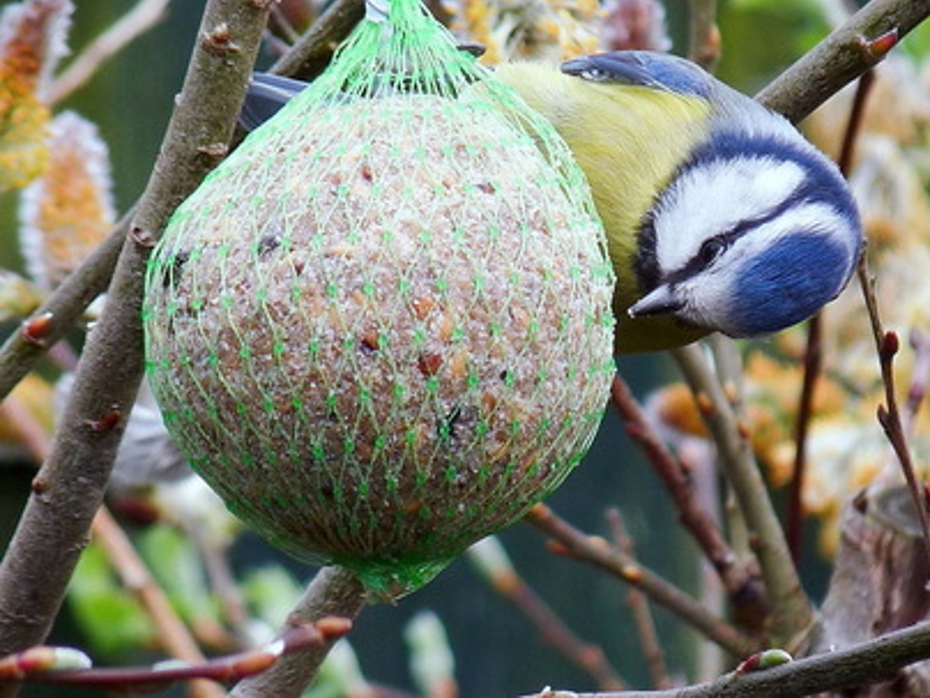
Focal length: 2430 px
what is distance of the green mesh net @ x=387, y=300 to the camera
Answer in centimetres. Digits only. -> 31.0
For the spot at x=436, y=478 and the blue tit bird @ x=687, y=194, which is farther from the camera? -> blue tit bird @ x=687, y=194
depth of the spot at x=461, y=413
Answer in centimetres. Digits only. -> 31.1
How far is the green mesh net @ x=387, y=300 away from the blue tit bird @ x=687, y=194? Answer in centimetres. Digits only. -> 10.6
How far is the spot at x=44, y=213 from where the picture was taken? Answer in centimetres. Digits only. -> 39.0
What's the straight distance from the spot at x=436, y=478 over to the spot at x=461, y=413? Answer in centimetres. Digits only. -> 0.9
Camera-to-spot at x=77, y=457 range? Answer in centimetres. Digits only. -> 34.0
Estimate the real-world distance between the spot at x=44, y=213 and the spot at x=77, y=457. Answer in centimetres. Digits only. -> 6.3
